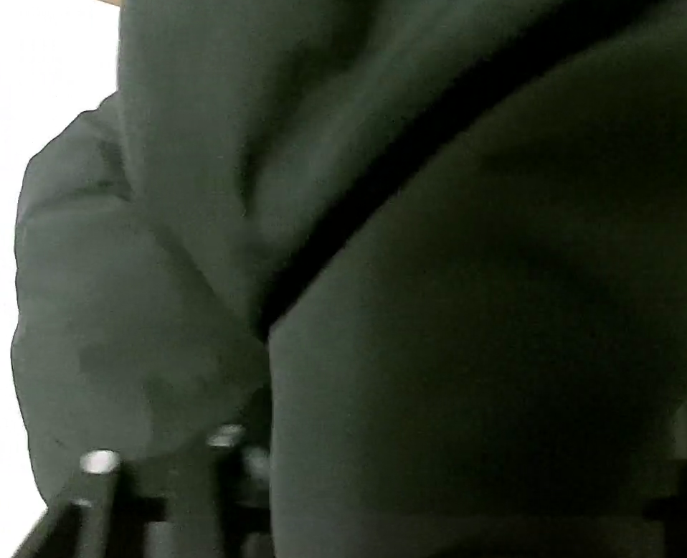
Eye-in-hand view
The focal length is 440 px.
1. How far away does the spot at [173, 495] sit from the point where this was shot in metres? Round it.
0.07
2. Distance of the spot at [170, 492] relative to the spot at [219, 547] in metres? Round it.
0.02
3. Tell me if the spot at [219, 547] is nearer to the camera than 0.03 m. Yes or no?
no
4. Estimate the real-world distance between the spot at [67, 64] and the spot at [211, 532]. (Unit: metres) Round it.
2.12
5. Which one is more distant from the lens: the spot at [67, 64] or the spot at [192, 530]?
spot at [67, 64]
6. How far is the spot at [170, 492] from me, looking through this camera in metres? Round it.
0.07
